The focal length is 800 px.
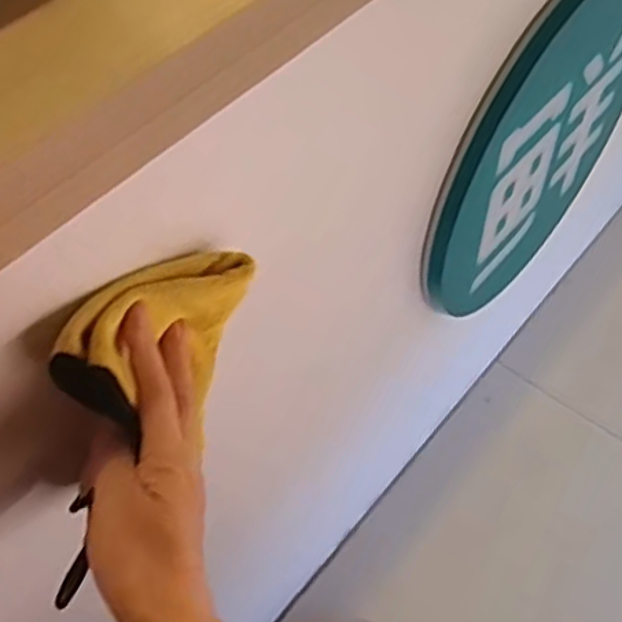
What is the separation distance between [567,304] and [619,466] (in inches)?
11.29

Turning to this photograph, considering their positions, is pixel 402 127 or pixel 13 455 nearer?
pixel 13 455

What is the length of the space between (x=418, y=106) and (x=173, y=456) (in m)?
0.49

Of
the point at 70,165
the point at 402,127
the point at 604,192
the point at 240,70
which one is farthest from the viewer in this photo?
the point at 604,192

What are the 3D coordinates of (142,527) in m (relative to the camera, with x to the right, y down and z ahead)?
(-0.074, 0.095, 0.363)

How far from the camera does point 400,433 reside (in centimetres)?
110.4

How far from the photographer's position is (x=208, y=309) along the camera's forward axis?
1.469 ft

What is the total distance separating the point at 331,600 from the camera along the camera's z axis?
3.459 feet

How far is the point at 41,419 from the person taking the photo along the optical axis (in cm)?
42.3

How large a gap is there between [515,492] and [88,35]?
0.91 m

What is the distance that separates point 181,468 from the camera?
39.0 centimetres

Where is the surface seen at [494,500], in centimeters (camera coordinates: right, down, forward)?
(24.5, 25.2, 106.4)

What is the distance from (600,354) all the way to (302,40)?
899mm

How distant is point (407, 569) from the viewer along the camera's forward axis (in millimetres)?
1064

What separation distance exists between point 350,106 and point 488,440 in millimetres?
542

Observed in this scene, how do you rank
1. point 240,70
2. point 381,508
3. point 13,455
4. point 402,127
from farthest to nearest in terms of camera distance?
point 381,508
point 402,127
point 13,455
point 240,70

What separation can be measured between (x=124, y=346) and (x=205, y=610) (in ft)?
0.43

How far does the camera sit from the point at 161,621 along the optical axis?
1.153 feet

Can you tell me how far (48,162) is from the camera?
26.9 centimetres

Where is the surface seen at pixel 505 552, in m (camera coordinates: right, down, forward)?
(0.253, 0.312, 1.036)

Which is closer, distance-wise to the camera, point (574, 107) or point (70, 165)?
point (70, 165)

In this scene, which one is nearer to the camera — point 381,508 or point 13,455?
point 13,455

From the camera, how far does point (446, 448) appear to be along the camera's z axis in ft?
3.65
